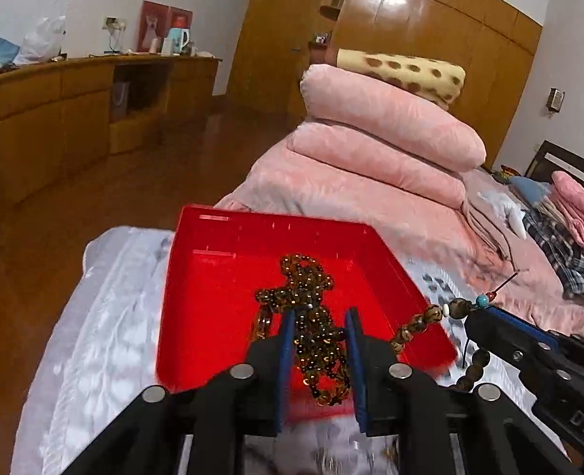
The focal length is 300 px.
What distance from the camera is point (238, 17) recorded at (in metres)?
2.947

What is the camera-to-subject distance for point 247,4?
2954mm

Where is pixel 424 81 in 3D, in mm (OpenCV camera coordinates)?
(416, -508, 786)

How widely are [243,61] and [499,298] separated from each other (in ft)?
12.698

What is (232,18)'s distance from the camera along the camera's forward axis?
283.3cm

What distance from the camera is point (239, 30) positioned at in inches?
124.61

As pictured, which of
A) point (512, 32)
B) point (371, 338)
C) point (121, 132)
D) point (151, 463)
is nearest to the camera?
point (151, 463)

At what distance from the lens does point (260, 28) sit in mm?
3101

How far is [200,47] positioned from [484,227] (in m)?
3.135

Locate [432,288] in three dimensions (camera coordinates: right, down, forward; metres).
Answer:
(0.217, 0.080, 0.414)

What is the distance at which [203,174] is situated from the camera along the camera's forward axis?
5.440ft

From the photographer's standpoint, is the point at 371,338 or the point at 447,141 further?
the point at 447,141

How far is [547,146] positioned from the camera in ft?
6.035

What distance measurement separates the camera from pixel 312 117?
94.7 centimetres

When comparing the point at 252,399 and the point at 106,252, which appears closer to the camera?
the point at 252,399

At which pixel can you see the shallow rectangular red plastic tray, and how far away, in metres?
(219, 291), 0.322 metres

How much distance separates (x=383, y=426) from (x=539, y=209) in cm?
143.0

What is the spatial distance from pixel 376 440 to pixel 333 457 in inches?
1.75
